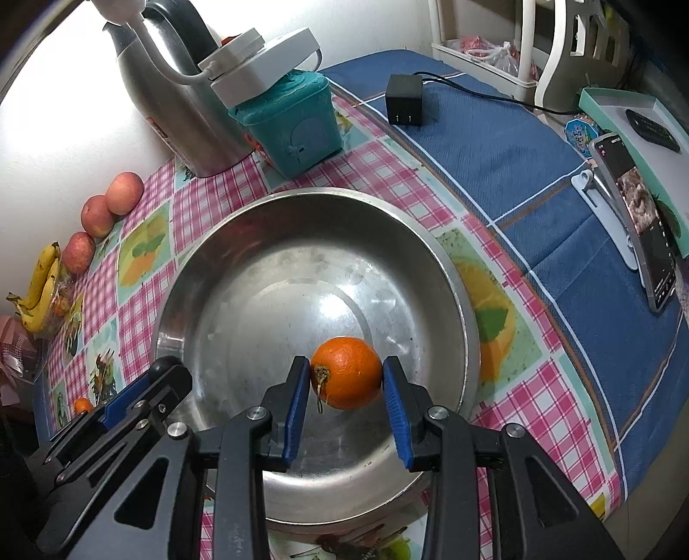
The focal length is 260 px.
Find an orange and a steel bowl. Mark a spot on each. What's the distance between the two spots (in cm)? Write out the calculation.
Orange: at (345, 366), depth ≈ 11.3 cm
Steel bowl: at (300, 269), depth ≈ 20.0 cm
Difference in the image plane ≈ 6.2 cm
Depth difference = 20.0 − 11.3 = 8.7 cm
Distance = √(difference in the image plane² + depth difference²) = √(6.2² + 8.7²) = 10.7 cm
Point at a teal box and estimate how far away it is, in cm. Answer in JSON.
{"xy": [290, 123], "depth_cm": 17.9}
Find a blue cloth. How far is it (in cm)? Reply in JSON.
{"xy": [503, 162], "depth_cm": 19.4}
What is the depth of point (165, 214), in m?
0.275
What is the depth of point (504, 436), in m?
0.063
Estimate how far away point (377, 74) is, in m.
0.291
